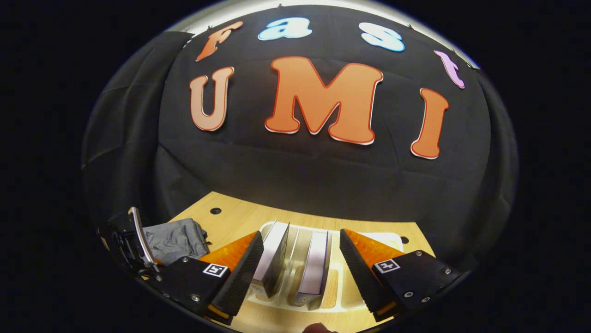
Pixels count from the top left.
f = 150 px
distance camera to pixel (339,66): 33.3 cm.
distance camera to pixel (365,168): 46.2 cm.
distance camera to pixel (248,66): 38.2 cm.
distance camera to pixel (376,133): 40.1 cm.
